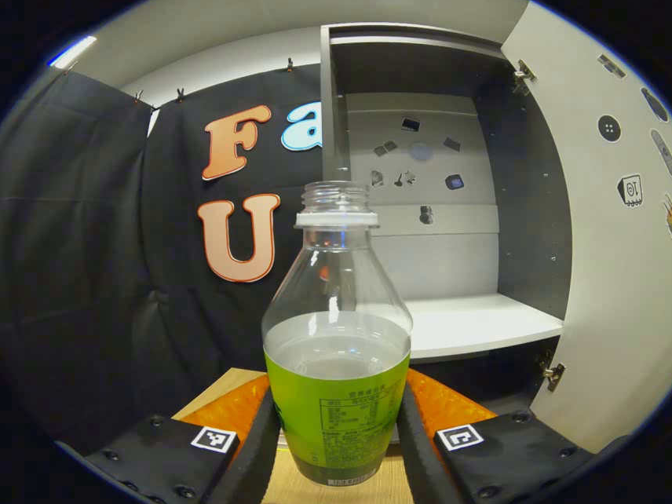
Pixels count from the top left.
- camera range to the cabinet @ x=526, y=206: 40.0 cm
